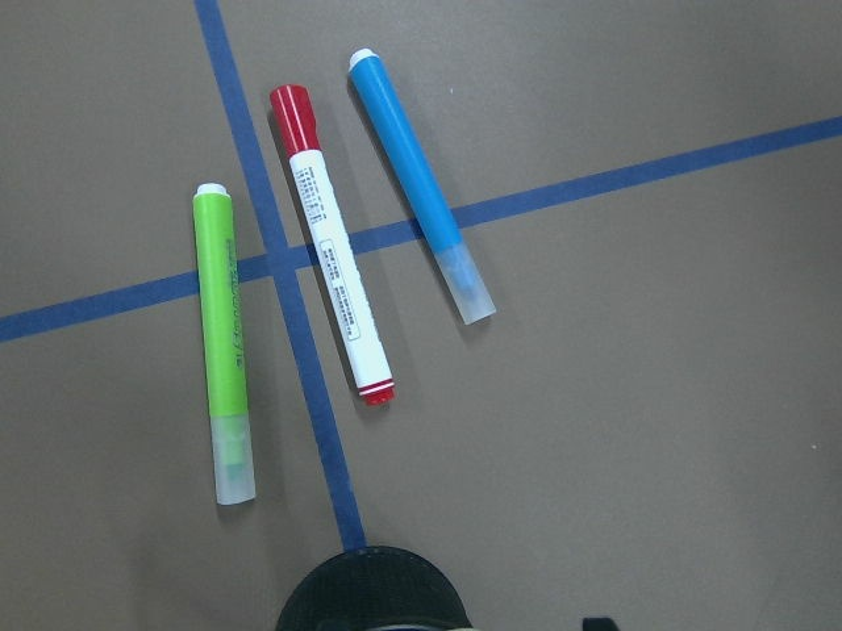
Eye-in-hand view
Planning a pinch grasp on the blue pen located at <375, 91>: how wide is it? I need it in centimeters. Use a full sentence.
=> The blue pen located at <375, 91> is roughly 1.5 cm across.
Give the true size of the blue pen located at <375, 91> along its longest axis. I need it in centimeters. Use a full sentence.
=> Taking its longest dimension, the blue pen located at <375, 91> measures about 13.2 cm.
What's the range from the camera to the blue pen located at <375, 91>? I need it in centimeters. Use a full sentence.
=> From where the picture was taken, the blue pen located at <375, 91> is about 27.3 cm away.
